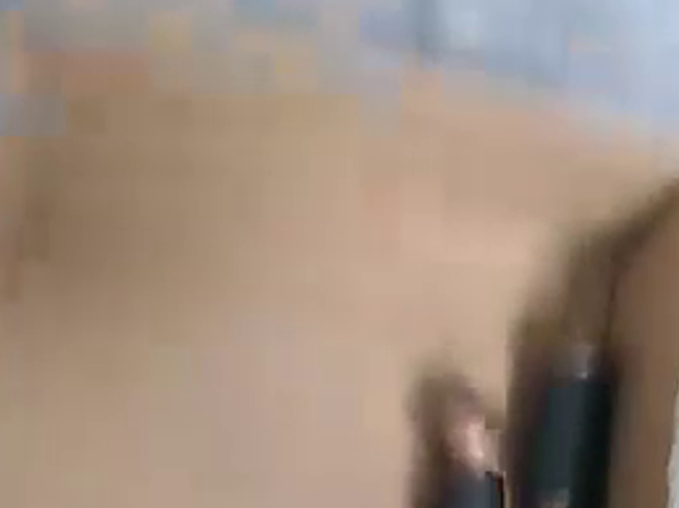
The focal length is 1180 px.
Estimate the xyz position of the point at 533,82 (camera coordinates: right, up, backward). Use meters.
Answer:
(0.053, 0.047, -0.331)

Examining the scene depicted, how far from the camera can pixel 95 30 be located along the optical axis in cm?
26.6

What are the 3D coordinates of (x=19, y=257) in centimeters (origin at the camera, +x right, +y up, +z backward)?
(-7.9, -0.1, -29.4)

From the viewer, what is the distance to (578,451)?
0.275 metres

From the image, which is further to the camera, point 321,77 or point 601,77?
point 601,77

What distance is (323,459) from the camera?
0.935 ft

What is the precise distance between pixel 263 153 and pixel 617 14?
4.42 inches

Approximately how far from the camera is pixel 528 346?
11.86 inches

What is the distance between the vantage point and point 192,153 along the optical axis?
0.308 meters

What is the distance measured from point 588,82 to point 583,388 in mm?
96

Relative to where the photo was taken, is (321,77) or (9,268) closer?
(321,77)

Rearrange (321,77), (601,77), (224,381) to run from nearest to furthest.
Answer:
(321,77) < (224,381) < (601,77)

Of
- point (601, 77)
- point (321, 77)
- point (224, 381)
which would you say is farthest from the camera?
point (601, 77)

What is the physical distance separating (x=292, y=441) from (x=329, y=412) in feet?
0.039

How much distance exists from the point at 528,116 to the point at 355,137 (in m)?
0.044

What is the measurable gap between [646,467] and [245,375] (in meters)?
0.098

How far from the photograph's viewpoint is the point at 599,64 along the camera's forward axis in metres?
0.335

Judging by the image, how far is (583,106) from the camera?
12.99 inches

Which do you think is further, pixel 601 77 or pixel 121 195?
pixel 601 77

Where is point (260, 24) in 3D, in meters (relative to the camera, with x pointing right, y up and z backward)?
(-0.021, 0.061, -0.326)

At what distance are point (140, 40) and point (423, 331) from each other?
0.098m

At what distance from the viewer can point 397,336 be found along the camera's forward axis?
0.978 feet

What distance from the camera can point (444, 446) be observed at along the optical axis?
11.38 inches
